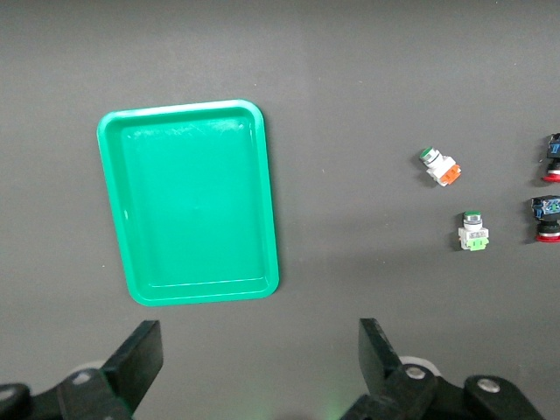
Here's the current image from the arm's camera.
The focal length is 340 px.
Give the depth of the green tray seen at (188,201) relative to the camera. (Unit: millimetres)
Around 577 millimetres

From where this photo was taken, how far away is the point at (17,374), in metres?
Around 0.657 metres

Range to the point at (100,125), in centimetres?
Around 52.1 centimetres

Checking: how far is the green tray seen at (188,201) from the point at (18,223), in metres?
Around 0.304 metres

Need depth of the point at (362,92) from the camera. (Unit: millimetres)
Around 539 millimetres

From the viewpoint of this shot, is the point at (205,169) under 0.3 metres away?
No

